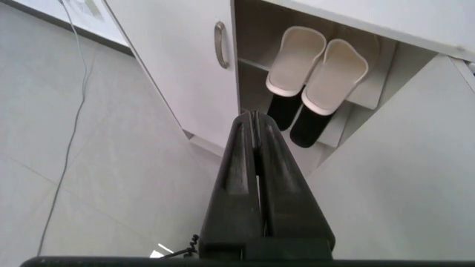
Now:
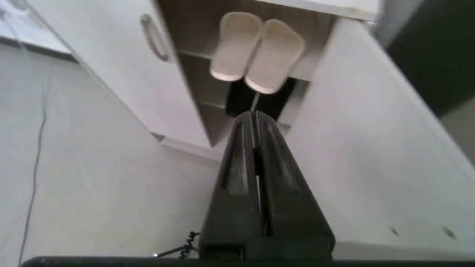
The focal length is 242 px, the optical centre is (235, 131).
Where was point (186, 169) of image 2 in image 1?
[211, 172]
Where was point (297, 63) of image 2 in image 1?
[355, 87]
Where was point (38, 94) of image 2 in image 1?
[80, 77]
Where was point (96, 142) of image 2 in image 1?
[128, 131]
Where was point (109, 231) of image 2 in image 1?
[129, 220]
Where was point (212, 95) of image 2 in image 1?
[254, 103]
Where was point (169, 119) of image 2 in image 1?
[208, 121]
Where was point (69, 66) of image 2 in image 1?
[113, 53]
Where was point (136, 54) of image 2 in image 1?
[196, 57]
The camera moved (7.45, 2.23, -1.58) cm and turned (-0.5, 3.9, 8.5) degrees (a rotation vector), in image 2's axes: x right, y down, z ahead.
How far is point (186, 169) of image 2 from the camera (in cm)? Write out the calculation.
Match in image 1: (211, 172)
Lens distortion: small
With the camera's turn undone = (211, 172) rotated by (0.5, -3.9, -8.5) degrees = (201, 175)
Disparity in x = 201 − 186 = 15 px
Pixels from centre = 201 − 235 = -34 px
Depth = (focal length × move right − pixels from centre × move ahead) / disparity = (242 × 7.45 − (-34) × (-1.58)) / 15 = (1802.9 − 53.72) / 15 = 1749.18 / 15 = 116.6 cm
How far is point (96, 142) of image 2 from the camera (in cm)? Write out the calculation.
Match in image 1: (128, 131)
Lens distortion: small
With the camera's turn undone = (128, 131) rotated by (0.5, -3.9, -8.5) degrees = (109, 146)
Disparity in x = 109 − 96 = 13 px
Pixels from centre = 109 − 235 = -126 px
Depth = (focal length × move right − pixels from centre × move ahead) / disparity = (242 × 7.45 − (-126) × (-1.58)) / 13 = (1802.9 − 199.08) / 13 = 1603.82 / 13 = 123.4 cm
